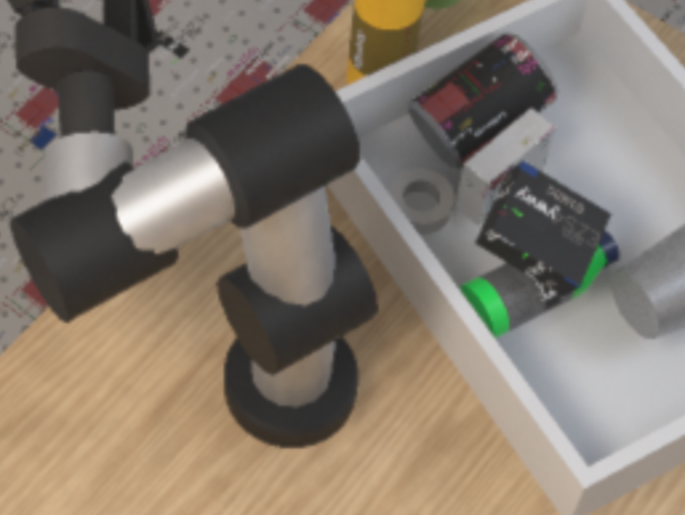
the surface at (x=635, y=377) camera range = 1.52 m.
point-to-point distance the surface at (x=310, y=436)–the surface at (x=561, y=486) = 0.20 m.
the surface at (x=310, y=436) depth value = 1.45 m.
